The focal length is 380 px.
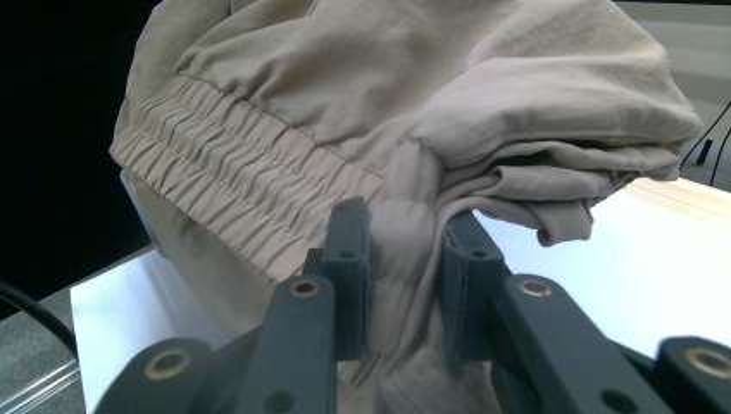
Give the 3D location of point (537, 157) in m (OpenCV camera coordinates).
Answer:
(0.042, -0.012, 0.091)

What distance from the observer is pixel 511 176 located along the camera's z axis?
0.089 m

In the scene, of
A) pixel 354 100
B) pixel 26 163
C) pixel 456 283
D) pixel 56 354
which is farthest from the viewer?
pixel 56 354

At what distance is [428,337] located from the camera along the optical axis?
86 mm

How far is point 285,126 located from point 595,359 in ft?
0.483

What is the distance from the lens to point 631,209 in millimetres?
376

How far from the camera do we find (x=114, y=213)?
1.214m

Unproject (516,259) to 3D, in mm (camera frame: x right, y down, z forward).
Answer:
(138, 48, 342)

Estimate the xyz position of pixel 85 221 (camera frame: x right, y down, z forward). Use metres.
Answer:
(-0.880, 0.048, 1.171)

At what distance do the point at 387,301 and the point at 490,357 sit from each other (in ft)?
0.082

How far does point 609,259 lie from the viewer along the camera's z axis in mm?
329

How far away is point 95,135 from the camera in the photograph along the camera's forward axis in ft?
3.497

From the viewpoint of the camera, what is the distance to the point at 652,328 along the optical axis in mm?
273

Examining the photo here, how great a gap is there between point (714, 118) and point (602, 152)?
1499 mm

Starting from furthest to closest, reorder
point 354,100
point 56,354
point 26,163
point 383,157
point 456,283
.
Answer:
point 56,354 > point 26,163 > point 354,100 > point 383,157 > point 456,283

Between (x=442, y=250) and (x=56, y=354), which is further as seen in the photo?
(x=56, y=354)

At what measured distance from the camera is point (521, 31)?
0.122m

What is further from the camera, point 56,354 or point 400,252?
point 56,354

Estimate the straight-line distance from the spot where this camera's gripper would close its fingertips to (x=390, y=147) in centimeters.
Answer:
4.0

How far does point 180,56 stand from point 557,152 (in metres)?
0.217

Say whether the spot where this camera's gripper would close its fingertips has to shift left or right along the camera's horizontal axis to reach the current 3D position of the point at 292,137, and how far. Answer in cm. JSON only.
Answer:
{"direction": "left", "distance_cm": 4.1}

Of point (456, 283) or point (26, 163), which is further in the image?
point (26, 163)

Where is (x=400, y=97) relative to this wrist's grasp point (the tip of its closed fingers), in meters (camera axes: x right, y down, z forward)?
(0.007, -0.054, 0.050)

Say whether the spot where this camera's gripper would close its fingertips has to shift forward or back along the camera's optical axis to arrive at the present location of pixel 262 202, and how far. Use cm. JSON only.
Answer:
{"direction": "forward", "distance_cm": 3.9}

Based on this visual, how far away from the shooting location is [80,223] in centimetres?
116.3

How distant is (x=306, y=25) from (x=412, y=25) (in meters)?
0.052

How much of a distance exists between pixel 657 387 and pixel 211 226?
146 mm
